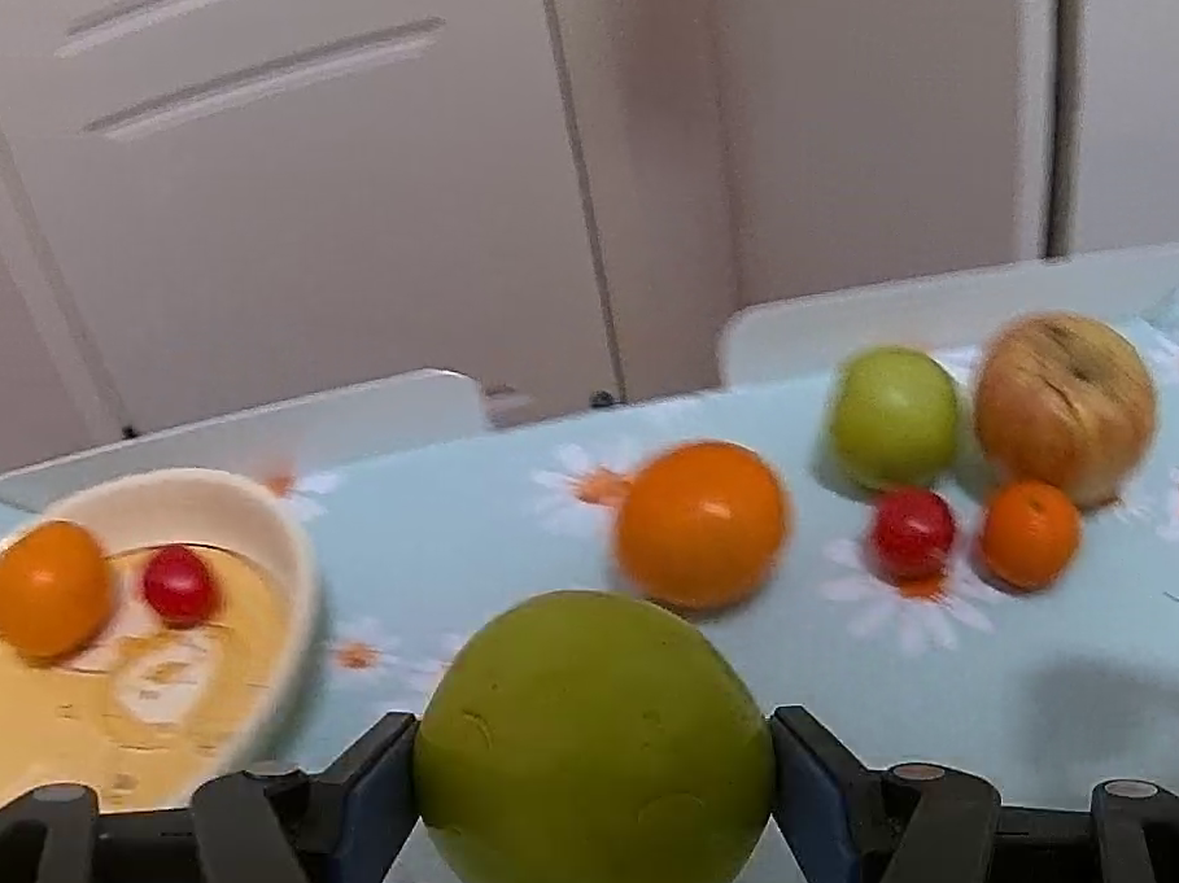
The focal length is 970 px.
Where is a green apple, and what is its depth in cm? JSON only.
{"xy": [592, 760], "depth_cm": 12.2}
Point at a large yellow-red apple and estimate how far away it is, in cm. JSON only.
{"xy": [1065, 405], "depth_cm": 29.9}
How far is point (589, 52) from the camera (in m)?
1.121
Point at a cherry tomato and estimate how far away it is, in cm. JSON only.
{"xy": [180, 584], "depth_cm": 34.3}
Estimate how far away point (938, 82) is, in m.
0.511
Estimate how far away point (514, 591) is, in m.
0.351
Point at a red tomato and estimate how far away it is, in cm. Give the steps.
Location: (915, 528)
Opposite edges: (901, 487), (924, 579)
Span in pixels = sqrt((924 - 901)**2 + (579 - 487)**2) = 95 px
True span ~ 3.2 cm
Depth = focal length * true span / span in pixels = 970 * 3.2 / 95 = 32.7 cm
